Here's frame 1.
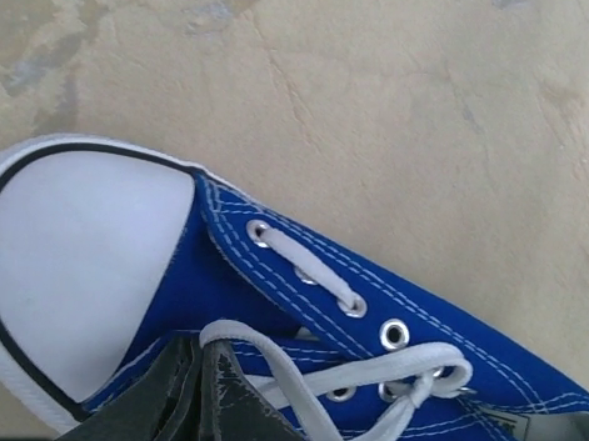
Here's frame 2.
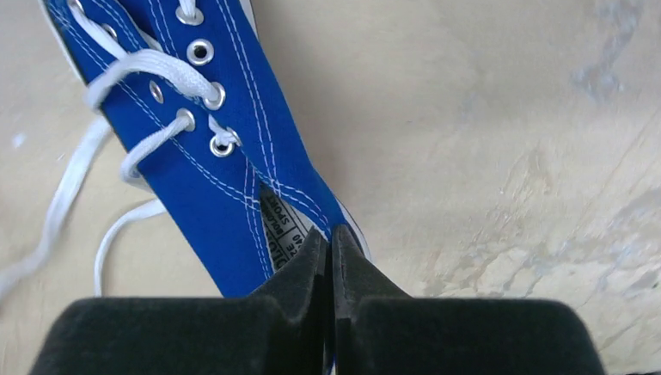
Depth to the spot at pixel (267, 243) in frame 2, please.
16.1 centimeters

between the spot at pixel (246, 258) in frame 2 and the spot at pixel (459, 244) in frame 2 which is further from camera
the spot at pixel (459, 244) in frame 2

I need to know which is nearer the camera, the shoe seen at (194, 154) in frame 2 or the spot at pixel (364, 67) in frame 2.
the shoe seen at (194, 154) in frame 2

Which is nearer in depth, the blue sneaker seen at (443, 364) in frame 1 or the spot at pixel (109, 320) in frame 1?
the spot at pixel (109, 320) in frame 1

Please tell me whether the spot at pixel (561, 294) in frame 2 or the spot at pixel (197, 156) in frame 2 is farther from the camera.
the spot at pixel (561, 294) in frame 2

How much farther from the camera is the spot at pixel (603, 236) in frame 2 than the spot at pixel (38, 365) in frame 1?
13.7 centimeters

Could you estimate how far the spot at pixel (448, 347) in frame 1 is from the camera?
16.3 centimeters

